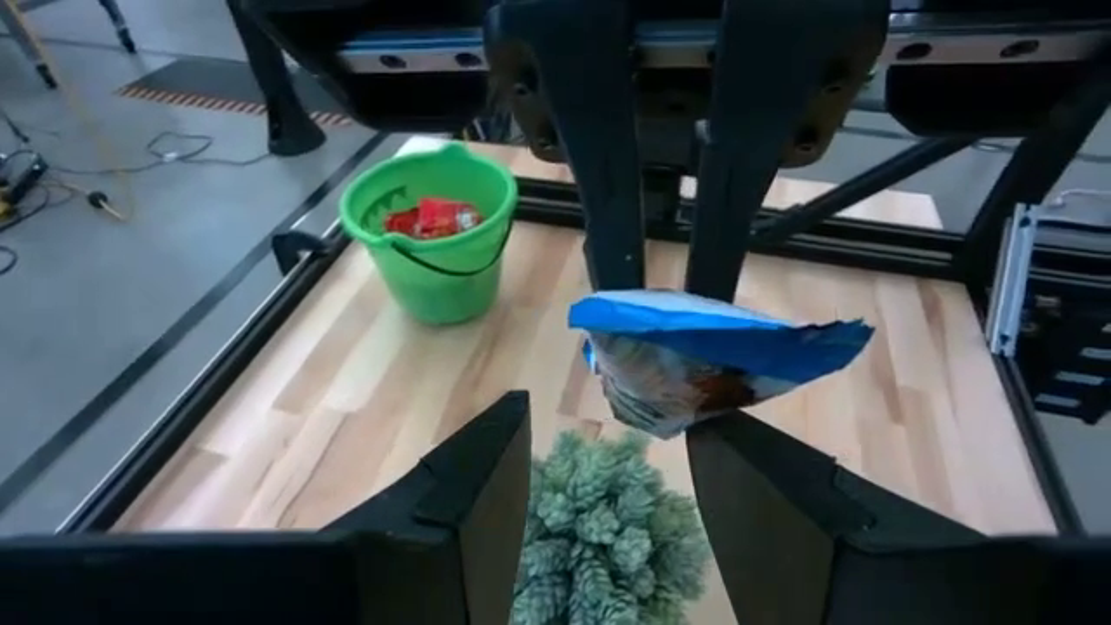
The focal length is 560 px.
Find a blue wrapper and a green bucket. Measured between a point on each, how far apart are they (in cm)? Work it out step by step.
Blue wrapper: at (691, 356), depth ≈ 7.6 cm
Green bucket: at (441, 271), depth ≈ 50.6 cm
Difference across the image ≈ 13.3 cm
Depth difference = 50.6 - 7.6 = 43.0 cm
Distance = sqrt(difference across the image^2 + depth difference^2) = sqrt(13.3^2 + 43.0^2) = 45.0 cm
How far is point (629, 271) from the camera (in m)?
0.112
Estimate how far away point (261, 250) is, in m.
2.093
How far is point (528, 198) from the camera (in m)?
0.751
